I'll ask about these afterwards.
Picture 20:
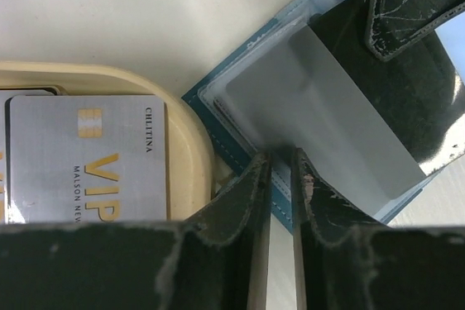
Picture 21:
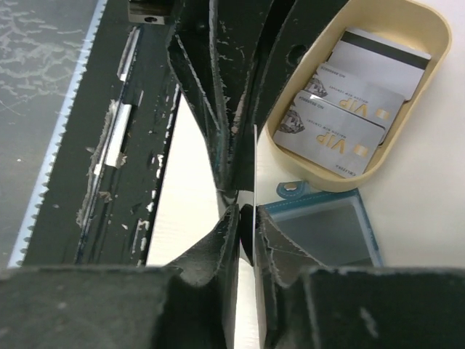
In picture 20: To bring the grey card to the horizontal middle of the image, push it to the right.
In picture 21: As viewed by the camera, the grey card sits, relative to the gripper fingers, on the right.
